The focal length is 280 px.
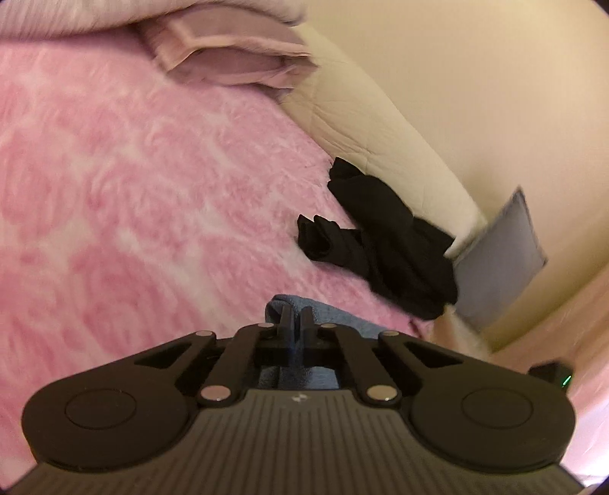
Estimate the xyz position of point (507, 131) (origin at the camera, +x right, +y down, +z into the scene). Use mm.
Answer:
(672, -366, 688)

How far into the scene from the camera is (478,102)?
27.36 inches

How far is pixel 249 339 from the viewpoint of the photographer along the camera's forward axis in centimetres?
8.8

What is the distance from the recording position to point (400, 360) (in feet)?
0.24

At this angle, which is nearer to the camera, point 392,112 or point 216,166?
point 216,166

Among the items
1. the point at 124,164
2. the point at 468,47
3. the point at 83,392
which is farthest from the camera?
the point at 468,47

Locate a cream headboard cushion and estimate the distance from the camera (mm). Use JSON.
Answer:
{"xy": [373, 126], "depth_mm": 739}

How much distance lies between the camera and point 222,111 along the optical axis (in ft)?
1.69

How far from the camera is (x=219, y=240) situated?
0.959 ft

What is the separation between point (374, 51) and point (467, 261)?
73.2 centimetres

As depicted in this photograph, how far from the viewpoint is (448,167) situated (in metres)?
0.79

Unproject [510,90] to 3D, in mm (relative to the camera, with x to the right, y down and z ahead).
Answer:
(684, -504, 631)

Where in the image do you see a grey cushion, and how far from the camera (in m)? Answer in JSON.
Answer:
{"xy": [502, 255], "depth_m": 0.682}

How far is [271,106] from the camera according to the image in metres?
0.73

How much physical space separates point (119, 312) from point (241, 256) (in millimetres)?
151

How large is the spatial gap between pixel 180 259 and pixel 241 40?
0.53m

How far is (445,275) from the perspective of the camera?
1.815 ft

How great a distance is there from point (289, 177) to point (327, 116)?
0.34 m

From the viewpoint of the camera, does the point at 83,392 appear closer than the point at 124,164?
Yes
